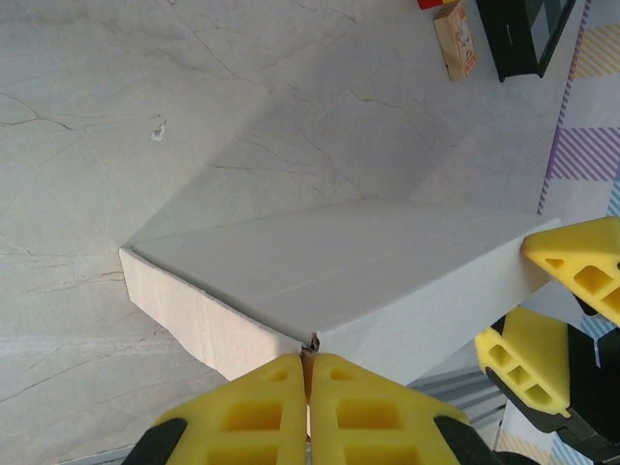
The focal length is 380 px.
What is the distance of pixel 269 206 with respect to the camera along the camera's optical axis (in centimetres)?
23.7

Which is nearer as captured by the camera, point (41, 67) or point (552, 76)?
point (41, 67)

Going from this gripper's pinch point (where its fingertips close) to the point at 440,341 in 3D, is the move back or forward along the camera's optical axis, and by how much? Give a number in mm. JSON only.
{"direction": "forward", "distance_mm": 44}

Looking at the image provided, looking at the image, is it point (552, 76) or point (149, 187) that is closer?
point (149, 187)

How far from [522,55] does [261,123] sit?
0.316 m

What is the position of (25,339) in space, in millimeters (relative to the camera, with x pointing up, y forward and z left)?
(-45, 160, 119)

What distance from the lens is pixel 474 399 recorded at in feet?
1.783

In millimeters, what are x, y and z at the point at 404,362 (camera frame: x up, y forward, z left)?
(-42, 123, -33)

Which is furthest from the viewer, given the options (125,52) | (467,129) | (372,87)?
(467,129)

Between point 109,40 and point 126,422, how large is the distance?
0.186m

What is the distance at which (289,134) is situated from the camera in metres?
0.237

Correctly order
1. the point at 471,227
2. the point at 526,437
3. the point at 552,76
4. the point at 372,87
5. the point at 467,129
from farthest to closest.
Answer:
the point at 526,437 > the point at 552,76 > the point at 467,129 > the point at 372,87 > the point at 471,227

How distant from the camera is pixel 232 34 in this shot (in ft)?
0.658

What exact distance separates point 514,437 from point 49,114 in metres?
0.767

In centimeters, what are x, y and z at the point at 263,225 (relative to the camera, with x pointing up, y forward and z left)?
(0.5, 21.7, 2.3)

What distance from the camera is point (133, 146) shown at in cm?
17.7

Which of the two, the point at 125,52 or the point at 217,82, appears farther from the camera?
the point at 217,82

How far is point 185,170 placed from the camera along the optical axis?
196 mm

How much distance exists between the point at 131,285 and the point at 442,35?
12.42 inches

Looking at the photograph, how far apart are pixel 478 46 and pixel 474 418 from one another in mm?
501

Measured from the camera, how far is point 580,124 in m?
0.634

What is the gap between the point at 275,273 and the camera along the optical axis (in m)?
0.140

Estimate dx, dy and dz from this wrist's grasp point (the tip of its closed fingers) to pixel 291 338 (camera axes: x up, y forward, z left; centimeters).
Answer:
(0.8, 0.5, 0.4)

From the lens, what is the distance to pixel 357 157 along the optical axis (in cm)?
28.4

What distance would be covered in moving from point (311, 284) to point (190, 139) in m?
0.112

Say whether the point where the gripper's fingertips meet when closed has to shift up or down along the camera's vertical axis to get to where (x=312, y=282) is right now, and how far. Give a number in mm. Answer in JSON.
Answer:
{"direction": "up", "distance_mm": 19}

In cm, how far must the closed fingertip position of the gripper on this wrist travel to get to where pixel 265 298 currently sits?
3.2
